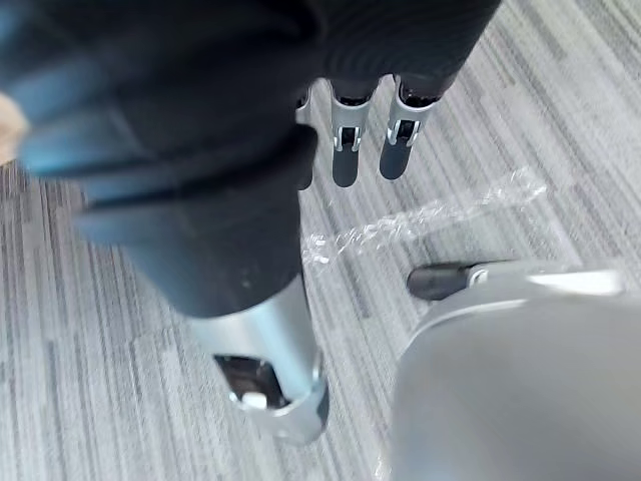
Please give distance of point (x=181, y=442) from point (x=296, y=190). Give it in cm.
The distance is about 68.1 cm.
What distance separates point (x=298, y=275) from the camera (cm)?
Maybe 6.6 cm.
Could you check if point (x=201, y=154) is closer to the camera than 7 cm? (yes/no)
yes
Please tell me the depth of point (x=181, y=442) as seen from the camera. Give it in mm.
579 mm or so.
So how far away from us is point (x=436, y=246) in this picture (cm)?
Close to 53.6 cm.
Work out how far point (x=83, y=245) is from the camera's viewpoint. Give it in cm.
74.7 cm from the camera.
